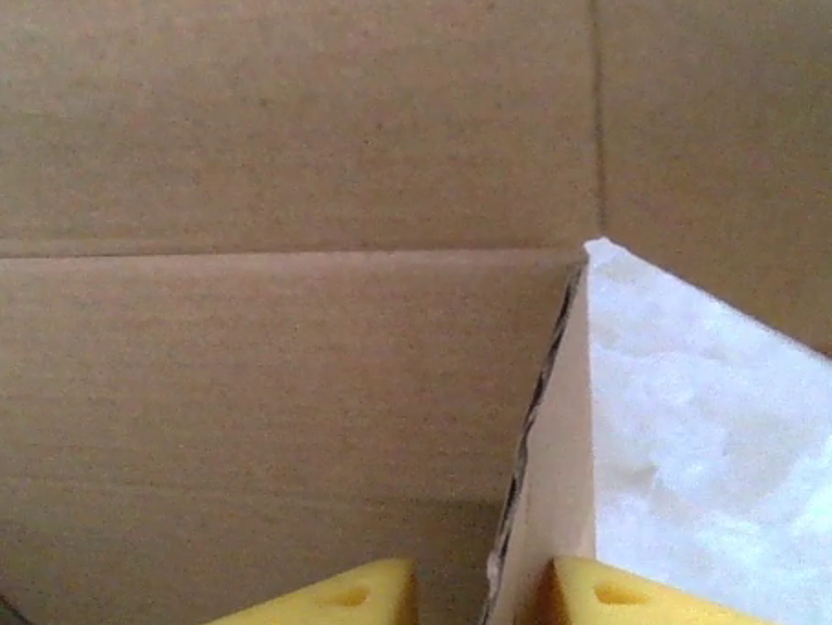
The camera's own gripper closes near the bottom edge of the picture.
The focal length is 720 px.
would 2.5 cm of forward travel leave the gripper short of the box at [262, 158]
no

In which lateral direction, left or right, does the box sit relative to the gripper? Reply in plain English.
For the box, it's left.

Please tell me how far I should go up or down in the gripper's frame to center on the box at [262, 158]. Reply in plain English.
Go 5.4 cm up.

